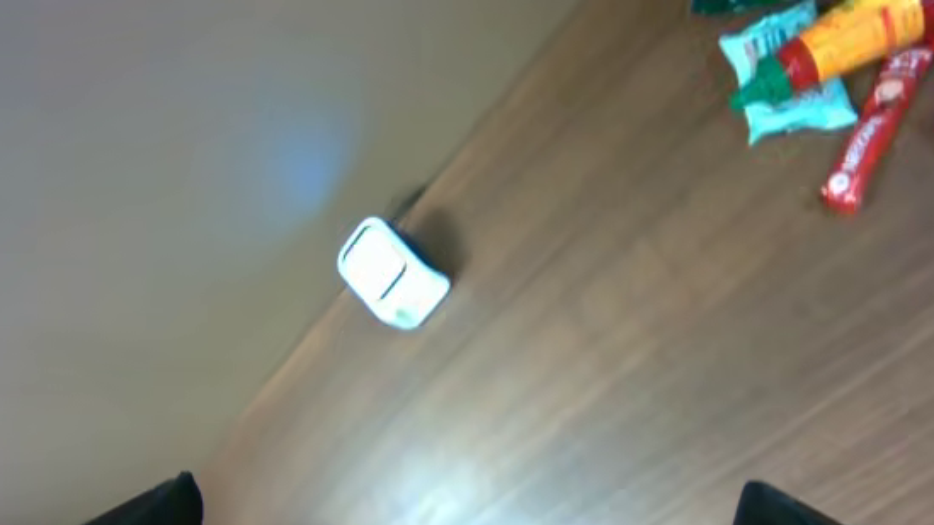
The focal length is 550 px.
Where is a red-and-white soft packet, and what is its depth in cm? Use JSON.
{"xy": [905, 67], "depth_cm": 44.7}
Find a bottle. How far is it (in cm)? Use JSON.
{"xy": [871, 26], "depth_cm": 43.5}
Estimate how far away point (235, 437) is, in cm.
95.0
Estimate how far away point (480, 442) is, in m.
0.637
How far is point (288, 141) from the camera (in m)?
0.633
